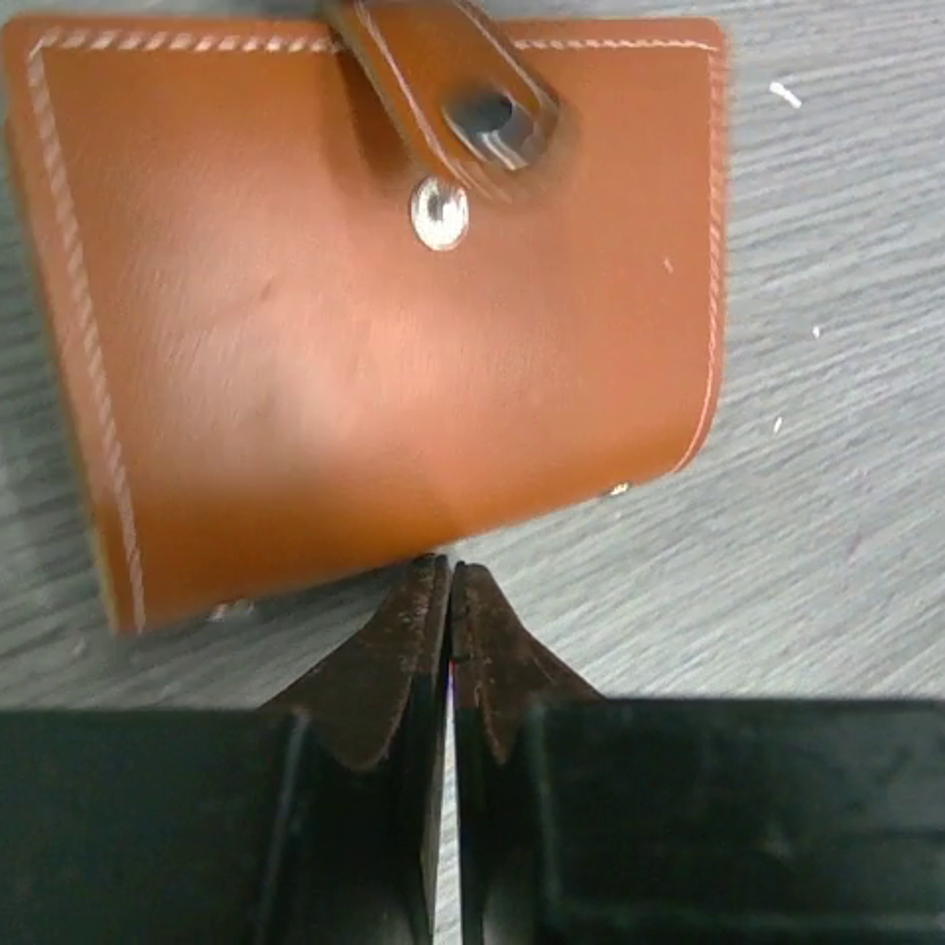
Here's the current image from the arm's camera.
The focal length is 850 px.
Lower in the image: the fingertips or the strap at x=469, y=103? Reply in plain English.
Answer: In the image, the fingertips appear lower than the strap at x=469, y=103.
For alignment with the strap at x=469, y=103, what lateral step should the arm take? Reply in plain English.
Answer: Maybe 0.4 centimetres to the right.
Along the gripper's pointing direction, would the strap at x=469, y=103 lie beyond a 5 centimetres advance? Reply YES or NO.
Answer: NO
